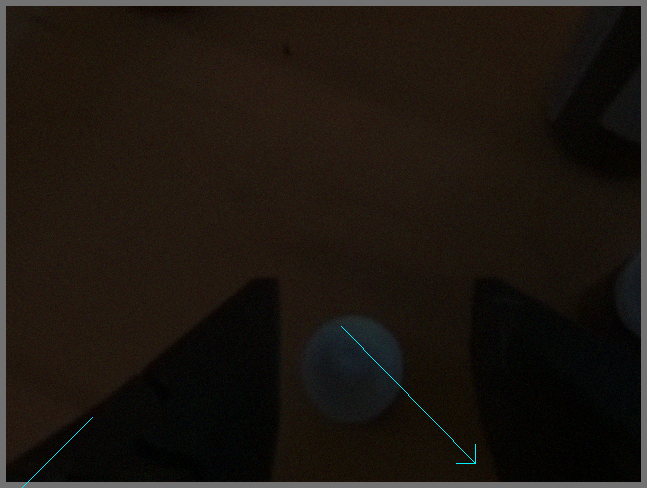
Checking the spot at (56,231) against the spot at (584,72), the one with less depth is the spot at (584,72).
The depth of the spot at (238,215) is 0.17 m.
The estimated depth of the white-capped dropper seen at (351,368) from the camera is 0.14 m.
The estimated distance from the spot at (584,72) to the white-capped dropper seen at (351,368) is 0.07 m.
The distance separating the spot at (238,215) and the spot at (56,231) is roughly 0.04 m.
